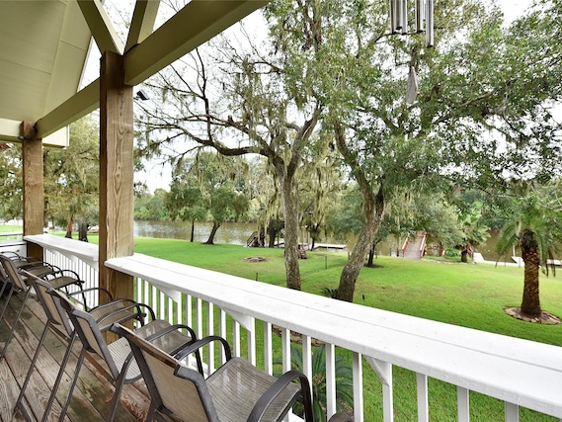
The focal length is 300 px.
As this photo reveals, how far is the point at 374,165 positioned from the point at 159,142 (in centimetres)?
553

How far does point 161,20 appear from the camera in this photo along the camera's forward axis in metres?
6.41

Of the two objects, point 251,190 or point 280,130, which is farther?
point 251,190

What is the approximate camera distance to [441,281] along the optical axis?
992 centimetres

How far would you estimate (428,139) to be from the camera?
16.3 feet

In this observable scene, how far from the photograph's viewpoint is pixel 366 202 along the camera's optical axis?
663cm

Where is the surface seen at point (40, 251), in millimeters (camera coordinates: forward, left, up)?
(4424, 3497, -590)

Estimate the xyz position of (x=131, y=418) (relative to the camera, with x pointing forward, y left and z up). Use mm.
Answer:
(1615, 796, -1110)

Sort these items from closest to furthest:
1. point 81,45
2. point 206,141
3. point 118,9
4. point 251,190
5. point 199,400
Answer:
point 199,400, point 81,45, point 118,9, point 206,141, point 251,190

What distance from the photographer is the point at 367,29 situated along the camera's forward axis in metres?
5.87

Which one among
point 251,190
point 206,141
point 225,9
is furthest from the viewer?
point 251,190

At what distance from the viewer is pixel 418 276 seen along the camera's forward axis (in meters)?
10.5

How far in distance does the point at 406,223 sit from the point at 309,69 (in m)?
6.14

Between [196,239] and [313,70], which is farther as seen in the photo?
[196,239]

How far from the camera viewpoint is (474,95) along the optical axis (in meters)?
4.78

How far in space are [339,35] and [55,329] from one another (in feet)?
18.8

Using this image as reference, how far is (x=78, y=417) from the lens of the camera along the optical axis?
64.0 inches

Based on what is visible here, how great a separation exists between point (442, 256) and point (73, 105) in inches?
624

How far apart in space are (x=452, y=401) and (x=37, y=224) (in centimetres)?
647

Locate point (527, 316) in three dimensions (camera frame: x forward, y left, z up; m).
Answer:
(6.90, -5.88, -2.52)

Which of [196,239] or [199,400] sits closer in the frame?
[199,400]

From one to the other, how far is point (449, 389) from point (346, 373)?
219cm

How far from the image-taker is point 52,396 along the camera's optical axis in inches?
53.4
